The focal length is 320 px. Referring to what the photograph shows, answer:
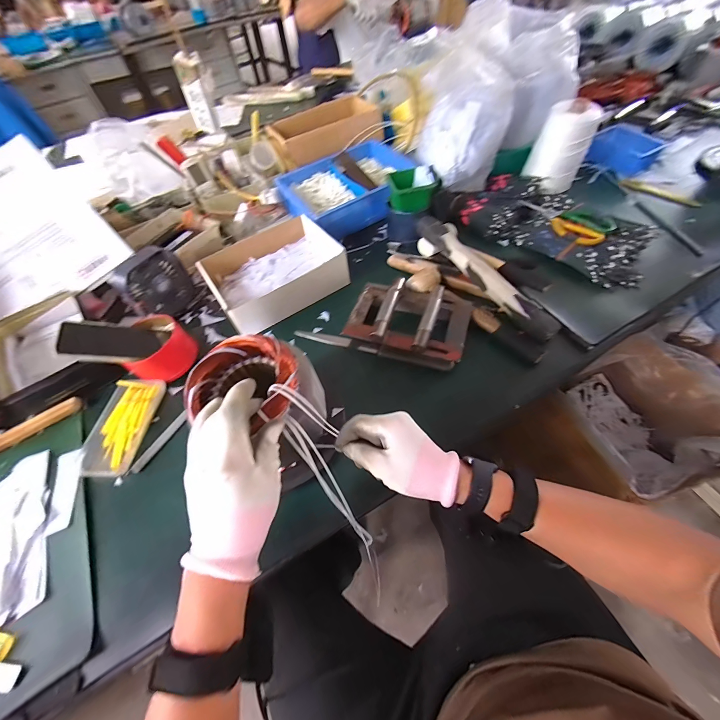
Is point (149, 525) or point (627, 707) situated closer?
point (627, 707)

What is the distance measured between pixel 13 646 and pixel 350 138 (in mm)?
1075

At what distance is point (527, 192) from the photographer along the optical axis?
73.4cm

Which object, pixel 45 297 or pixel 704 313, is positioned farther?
pixel 704 313

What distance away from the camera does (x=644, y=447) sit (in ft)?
2.960

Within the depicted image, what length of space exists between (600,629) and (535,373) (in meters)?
0.342

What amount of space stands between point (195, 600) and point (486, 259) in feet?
2.023

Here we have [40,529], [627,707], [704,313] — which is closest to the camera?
[627,707]

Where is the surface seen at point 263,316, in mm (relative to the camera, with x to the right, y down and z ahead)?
(-173, -78, 564)

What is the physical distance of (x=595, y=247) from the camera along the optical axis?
590 mm

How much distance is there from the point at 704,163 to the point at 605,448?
2.548 ft

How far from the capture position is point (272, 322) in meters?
0.578

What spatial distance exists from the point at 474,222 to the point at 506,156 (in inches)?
9.97

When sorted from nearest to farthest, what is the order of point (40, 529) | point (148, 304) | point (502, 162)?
point (40, 529) < point (148, 304) < point (502, 162)

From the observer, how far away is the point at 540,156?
0.745m

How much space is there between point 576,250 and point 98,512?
0.881 m

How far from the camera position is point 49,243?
0.595 metres

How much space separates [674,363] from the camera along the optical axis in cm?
84.4

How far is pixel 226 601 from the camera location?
250 mm

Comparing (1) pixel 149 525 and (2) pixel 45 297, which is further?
(2) pixel 45 297

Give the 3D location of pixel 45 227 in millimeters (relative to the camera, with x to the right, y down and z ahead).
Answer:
(-582, -245, 586)

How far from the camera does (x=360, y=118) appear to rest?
2.699 feet

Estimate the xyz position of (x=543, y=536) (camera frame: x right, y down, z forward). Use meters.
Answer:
(0.192, 0.185, 0.331)
